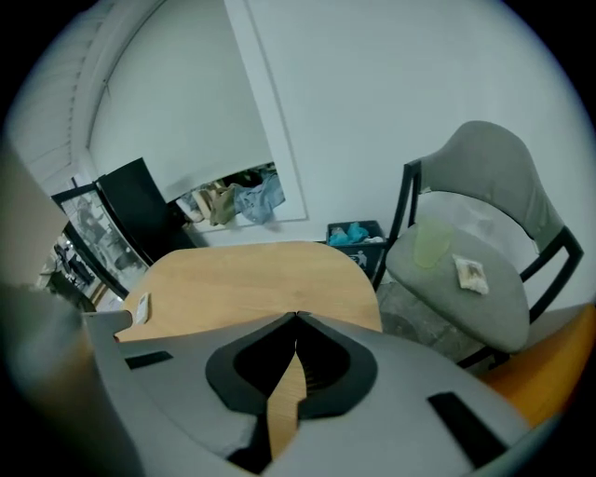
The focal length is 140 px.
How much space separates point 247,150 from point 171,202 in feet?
3.425

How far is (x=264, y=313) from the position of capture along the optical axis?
265 mm

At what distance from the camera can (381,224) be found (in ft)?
2.500

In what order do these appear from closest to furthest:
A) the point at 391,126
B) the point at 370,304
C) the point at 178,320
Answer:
the point at 370,304 < the point at 178,320 < the point at 391,126

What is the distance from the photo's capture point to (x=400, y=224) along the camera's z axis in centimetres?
35.4

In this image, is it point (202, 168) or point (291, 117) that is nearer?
point (291, 117)

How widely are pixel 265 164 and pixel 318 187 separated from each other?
1.447 ft

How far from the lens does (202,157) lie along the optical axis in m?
0.866

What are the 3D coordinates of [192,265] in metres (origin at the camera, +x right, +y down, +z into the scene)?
(-0.402, 0.090, 0.457)

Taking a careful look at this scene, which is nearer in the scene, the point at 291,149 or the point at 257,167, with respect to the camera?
the point at 291,149

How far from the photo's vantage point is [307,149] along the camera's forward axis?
60.3 centimetres

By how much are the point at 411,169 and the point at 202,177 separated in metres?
1.321

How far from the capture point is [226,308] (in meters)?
0.289

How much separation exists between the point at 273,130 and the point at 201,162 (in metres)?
0.723

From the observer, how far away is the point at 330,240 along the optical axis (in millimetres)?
654

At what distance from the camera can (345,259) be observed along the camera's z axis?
0.327m

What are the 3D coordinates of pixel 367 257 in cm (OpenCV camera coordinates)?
(32.7, 7.9, 63.5)

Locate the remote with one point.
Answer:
(142,308)
